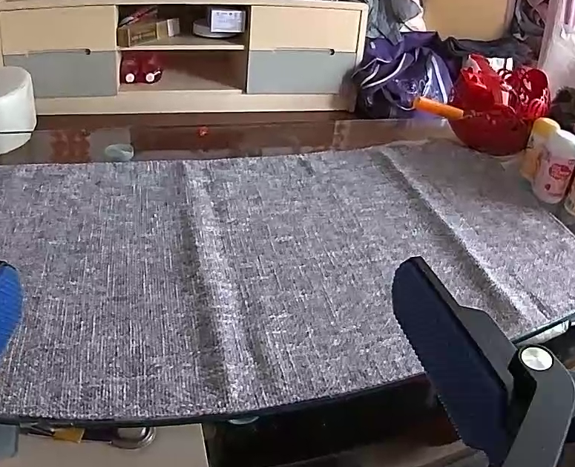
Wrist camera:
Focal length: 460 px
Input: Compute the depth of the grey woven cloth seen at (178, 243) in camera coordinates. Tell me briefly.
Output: The depth is 19 inches.
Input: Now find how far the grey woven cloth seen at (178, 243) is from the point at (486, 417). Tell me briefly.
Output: ~17 inches
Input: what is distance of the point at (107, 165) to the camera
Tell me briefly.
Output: The depth is 23 inches.
